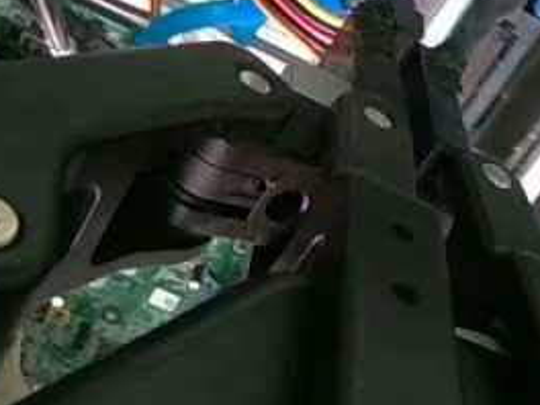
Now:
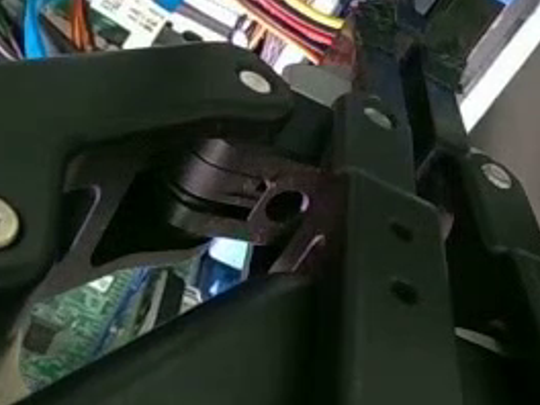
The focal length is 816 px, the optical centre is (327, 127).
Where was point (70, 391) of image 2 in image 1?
on the gripper
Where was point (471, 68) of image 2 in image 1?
out of view
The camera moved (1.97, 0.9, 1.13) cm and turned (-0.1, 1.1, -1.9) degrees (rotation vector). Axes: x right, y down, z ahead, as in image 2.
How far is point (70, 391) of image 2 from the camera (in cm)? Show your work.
Match in image 1: it moves with the camera, so can't triangulate
Depth ~ 6.6 cm
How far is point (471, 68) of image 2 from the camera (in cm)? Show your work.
Match in image 1: out of view, so can't triangulate
Depth ~ 17.5 cm
